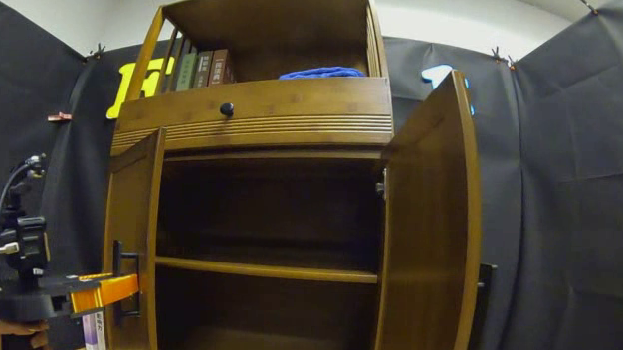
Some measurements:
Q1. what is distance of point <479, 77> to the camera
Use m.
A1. Somewhere near 1.181 m.

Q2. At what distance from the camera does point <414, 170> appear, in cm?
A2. It's roughly 35.2 cm from the lens.

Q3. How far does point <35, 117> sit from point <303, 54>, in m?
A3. Looks like 1.046 m.

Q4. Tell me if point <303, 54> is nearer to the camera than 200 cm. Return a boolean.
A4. true

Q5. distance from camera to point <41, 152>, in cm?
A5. It's 91.9 cm away.

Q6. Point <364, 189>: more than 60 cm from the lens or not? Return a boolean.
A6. true

